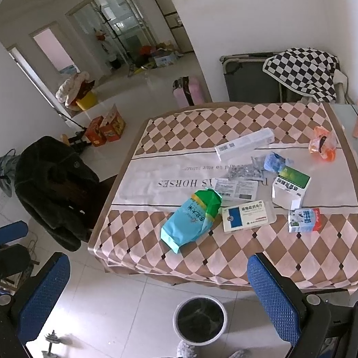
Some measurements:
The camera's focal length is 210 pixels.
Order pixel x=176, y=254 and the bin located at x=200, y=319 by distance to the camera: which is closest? Pixel x=176, y=254
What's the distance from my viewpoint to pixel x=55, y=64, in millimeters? 3551mm
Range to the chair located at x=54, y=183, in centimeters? 108.7cm
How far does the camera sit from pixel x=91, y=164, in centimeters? 242.8cm
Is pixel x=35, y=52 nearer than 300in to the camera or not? Yes
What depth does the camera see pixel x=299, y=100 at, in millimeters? 1202mm
